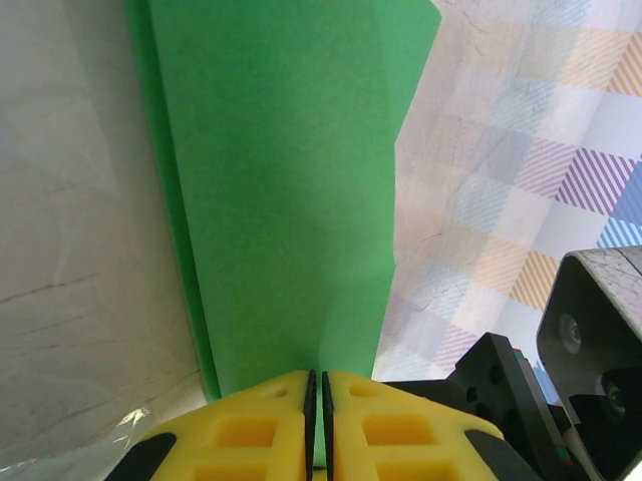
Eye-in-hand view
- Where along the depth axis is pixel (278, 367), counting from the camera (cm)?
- 9 centimetres
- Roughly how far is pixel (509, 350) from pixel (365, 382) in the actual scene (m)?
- 0.09 metres
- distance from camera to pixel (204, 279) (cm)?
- 7 centimetres
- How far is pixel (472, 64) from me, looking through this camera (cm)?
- 14 centimetres
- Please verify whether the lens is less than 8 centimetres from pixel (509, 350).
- no
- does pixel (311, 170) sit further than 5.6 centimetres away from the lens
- yes
